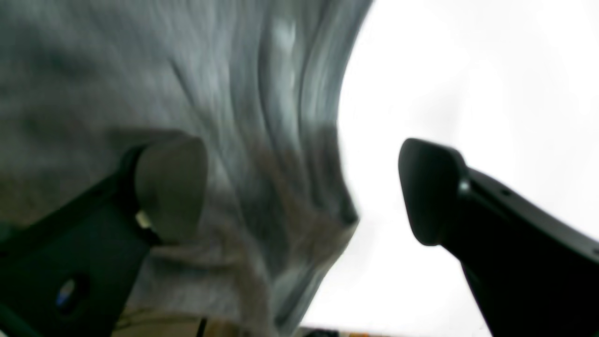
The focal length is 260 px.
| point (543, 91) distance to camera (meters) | 0.170 |
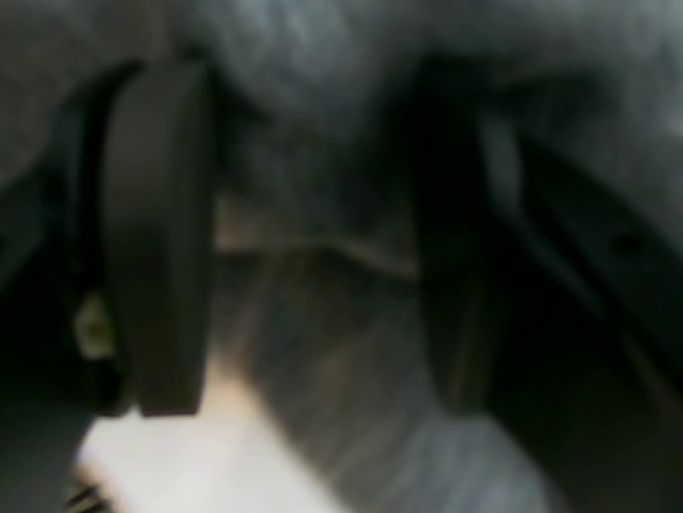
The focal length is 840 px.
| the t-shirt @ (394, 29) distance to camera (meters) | 0.107 |
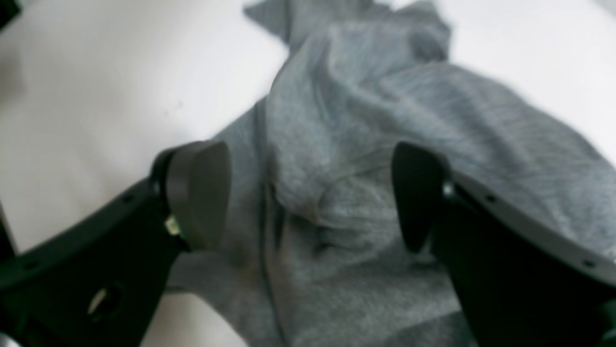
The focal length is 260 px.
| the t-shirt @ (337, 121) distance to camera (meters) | 0.241 |
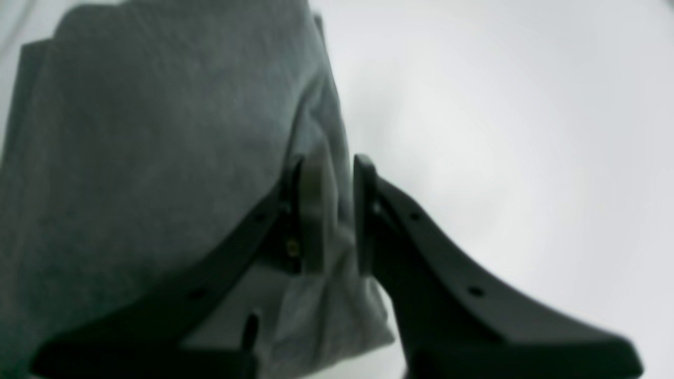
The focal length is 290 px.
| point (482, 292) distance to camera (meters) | 0.057 |
